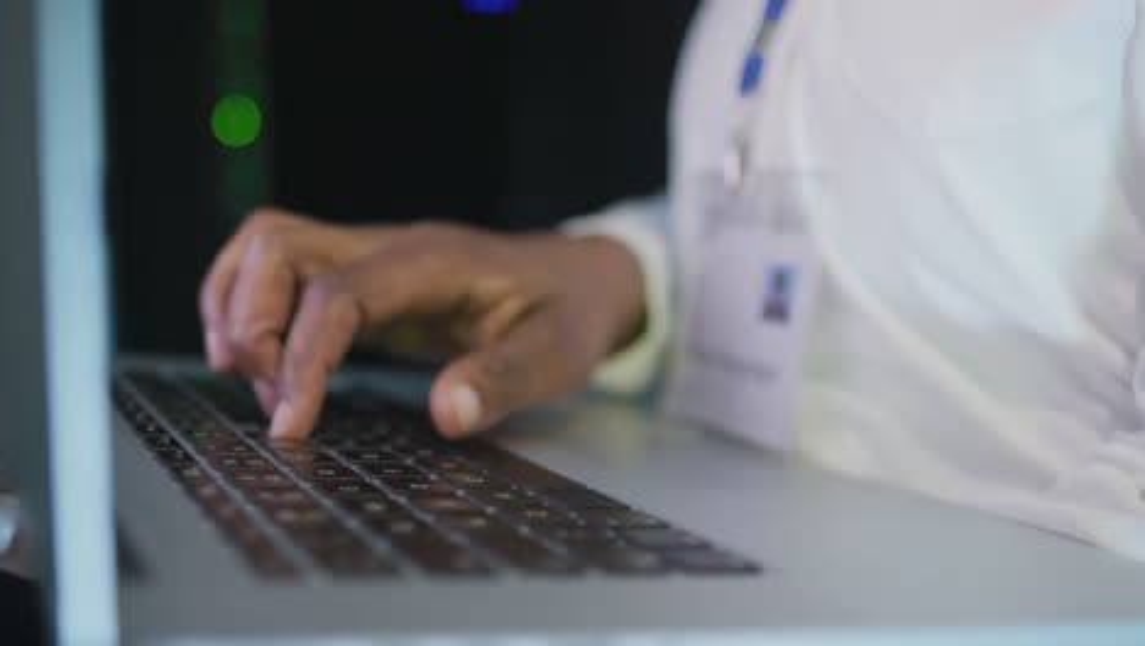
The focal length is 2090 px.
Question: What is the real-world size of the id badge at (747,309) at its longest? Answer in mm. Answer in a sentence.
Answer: It's 100 millimeters long.

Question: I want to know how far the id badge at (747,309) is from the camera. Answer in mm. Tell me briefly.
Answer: 803 millimeters, roughly.

